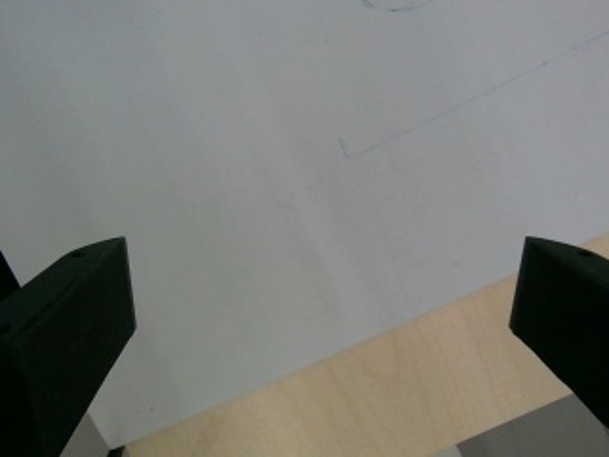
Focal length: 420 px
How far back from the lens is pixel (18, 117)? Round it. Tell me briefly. 32 centimetres from the camera.
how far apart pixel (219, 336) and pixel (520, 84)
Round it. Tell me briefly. It's about 32 centimetres.
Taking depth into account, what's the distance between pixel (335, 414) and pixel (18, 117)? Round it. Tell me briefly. Close to 36 centimetres.
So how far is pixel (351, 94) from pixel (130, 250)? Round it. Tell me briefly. I get 22 centimetres.
